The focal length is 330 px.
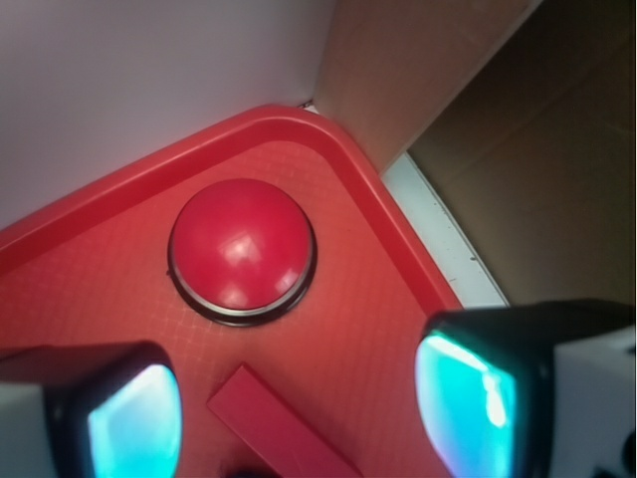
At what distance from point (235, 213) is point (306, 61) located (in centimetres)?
10.6

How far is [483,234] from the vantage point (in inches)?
8.53

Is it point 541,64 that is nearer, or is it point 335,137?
point 541,64

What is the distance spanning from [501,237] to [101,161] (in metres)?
0.245

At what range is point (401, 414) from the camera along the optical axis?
194mm

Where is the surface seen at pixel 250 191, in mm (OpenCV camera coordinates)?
(-28, -28, 176)

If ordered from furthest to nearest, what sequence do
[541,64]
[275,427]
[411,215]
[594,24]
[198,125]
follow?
[411,215] → [198,125] → [275,427] → [541,64] → [594,24]

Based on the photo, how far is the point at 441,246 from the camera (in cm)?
22.7

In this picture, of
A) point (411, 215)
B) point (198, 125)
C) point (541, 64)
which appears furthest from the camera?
point (411, 215)

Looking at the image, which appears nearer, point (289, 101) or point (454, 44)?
point (454, 44)

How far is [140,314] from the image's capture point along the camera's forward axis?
189 millimetres

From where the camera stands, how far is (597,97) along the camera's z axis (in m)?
0.123

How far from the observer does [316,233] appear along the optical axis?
0.212 m

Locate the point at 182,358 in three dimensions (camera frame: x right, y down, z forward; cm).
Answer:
(-6.9, 6.6, 18.6)

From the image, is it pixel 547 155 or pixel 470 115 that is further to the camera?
pixel 470 115

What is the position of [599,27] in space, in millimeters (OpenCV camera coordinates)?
(116, -85, 109)

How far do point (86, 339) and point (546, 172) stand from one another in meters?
0.267

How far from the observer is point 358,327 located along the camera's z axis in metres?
0.202

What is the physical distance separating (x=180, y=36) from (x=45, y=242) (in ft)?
0.462

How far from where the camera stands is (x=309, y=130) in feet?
0.703

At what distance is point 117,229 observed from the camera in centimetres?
19.7

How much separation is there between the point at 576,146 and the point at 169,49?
19.3 centimetres

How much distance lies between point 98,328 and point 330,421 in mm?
145
